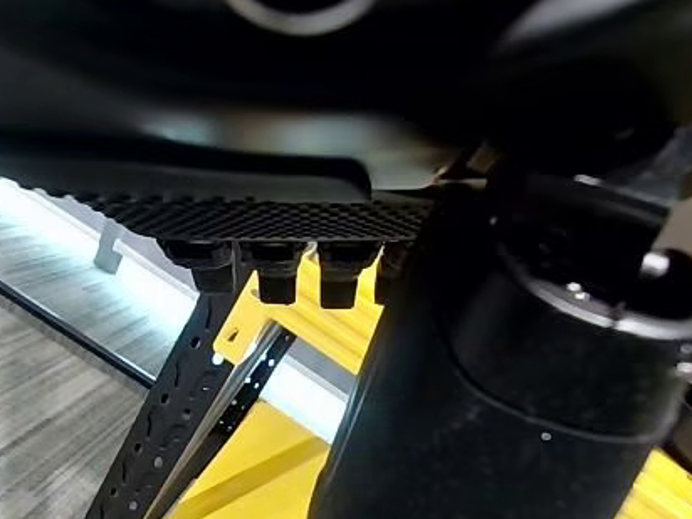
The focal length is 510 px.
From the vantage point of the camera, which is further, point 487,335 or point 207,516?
point 207,516

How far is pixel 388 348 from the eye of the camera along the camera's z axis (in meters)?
0.071

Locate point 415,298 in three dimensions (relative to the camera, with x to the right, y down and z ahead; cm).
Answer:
(0.9, 0.5, 6.8)

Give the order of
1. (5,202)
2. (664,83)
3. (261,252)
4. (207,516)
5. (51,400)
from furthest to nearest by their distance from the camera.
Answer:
(5,202), (51,400), (207,516), (261,252), (664,83)

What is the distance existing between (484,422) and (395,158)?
1.31 inches

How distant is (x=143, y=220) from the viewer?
0.289ft

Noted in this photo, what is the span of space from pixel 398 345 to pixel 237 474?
0.654 metres

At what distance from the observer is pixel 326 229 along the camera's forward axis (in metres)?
0.087

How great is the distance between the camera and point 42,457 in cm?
72.6

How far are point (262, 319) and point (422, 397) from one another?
30.3 cm

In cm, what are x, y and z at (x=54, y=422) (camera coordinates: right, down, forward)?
(-48.6, 27.0, 79.4)

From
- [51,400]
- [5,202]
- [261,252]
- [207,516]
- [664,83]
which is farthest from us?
[5,202]

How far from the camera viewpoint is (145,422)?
401 mm

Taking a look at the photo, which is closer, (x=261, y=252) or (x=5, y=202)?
(x=261, y=252)

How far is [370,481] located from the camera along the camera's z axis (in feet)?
0.227

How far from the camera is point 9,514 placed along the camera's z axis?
62.6cm

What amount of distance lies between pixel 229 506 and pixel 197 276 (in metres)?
0.551

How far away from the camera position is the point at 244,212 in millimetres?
83

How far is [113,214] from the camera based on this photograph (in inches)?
3.30

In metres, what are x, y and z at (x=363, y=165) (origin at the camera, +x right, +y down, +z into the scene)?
(0.002, -0.011, 0.062)

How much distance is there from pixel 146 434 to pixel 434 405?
15.95 inches

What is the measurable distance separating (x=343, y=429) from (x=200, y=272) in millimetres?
78

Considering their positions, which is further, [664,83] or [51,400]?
[51,400]
